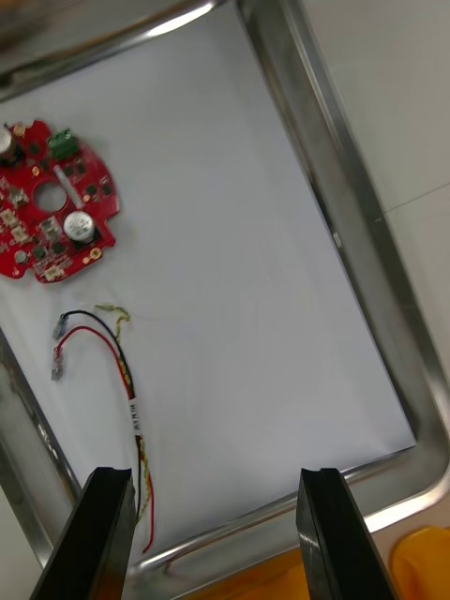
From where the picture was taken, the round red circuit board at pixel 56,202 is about 219 millimeters away.
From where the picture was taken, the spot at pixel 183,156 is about 224 millimeters away.
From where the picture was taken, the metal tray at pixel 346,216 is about 220 millimeters away.
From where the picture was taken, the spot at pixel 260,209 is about 228 millimeters away.
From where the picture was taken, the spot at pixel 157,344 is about 232 millimeters away.
